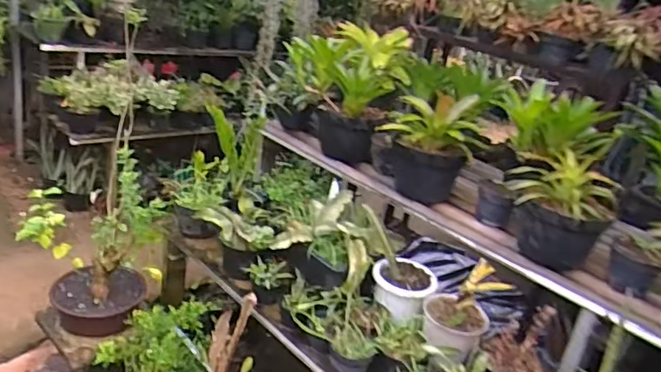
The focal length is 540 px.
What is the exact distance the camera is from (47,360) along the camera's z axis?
6.907 ft

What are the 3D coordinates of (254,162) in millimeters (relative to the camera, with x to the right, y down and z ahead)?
(-275, -84, 1928)

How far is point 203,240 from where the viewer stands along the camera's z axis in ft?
5.871

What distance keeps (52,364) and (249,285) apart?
1.104 metres

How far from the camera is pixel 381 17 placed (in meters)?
2.099

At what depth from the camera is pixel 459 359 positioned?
4.236 feet

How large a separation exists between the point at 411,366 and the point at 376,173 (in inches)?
22.90

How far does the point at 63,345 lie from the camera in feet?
5.486

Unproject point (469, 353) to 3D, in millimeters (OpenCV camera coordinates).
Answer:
(333, 400, 1280)

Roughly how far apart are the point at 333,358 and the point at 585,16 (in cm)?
121.2

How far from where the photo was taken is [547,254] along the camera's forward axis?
1274 millimetres

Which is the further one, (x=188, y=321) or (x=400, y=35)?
(x=400, y=35)

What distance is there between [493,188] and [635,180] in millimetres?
797

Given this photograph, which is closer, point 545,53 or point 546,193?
point 546,193

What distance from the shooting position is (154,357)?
1.532 m

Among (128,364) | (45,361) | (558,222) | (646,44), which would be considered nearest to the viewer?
(558,222)

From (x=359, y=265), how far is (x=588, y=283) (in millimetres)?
551

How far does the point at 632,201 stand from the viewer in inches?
73.03

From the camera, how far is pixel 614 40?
144.1 cm

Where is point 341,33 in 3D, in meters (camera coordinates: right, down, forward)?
(0.040, -0.534, 1.875)

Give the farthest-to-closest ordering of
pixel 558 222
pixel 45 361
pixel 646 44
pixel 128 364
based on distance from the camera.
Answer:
pixel 45 361 > pixel 128 364 > pixel 646 44 > pixel 558 222

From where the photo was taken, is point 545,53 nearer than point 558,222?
No

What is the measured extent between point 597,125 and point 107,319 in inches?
60.04
